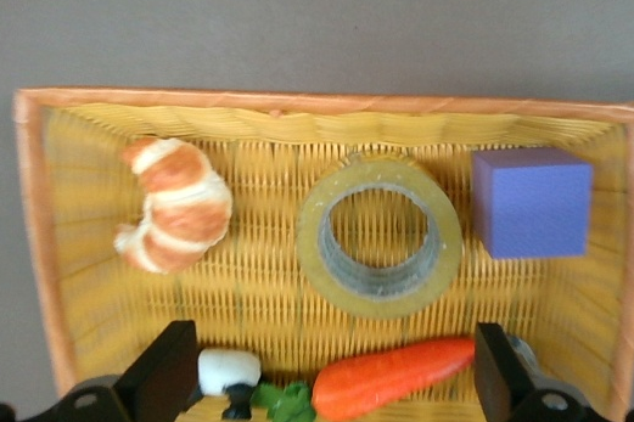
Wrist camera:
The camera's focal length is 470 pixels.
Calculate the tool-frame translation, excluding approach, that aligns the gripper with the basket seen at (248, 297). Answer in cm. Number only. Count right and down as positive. (-8.4, 5.7)
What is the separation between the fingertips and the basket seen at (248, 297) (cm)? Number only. 23.3
